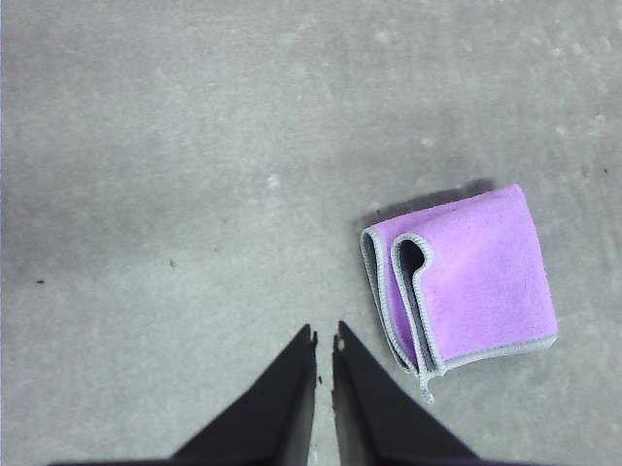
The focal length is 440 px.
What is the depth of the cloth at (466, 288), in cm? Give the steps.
Real span ≈ 12.7 cm
Edge pixels: (380, 315), (542, 265)
Apparent span = √((542 − 380)² + (315 − 265)²) = 170 px
Distance = focal length × real span ÷ apparent span = 440 × 12.7 ÷ 170 = 32.9 cm
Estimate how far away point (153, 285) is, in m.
0.28
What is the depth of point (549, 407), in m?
0.35
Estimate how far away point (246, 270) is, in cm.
29.8
